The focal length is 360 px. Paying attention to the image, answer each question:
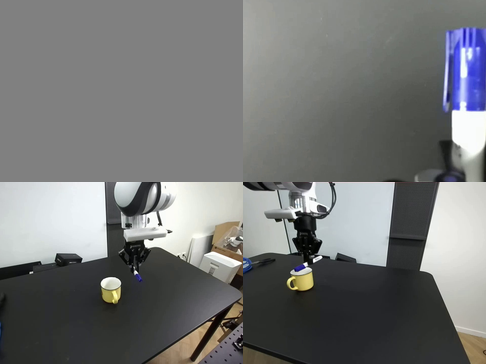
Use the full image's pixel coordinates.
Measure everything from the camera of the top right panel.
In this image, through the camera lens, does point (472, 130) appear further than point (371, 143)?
No

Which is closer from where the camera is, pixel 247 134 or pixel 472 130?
pixel 472 130

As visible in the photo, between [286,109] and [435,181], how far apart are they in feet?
0.765

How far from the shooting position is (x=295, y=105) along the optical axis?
0.334 metres

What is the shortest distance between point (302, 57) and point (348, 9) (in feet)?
0.190

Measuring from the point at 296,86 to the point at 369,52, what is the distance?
0.238 ft

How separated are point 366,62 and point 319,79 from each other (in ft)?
0.148

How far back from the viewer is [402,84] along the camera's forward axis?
31.6 cm

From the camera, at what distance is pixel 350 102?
32.6 centimetres

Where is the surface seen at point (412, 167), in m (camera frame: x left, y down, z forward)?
(-0.045, 0.072, 0.325)

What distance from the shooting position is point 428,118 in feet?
1.038

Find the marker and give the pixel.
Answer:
(469, 89)

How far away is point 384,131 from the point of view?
0.324 meters

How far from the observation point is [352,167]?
33.4 centimetres

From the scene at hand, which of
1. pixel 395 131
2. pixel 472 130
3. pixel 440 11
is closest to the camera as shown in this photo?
pixel 472 130

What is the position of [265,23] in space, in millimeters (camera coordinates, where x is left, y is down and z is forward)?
(84, -57, 327)

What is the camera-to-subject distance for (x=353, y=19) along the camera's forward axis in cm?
31.5

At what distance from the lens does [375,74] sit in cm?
31.9
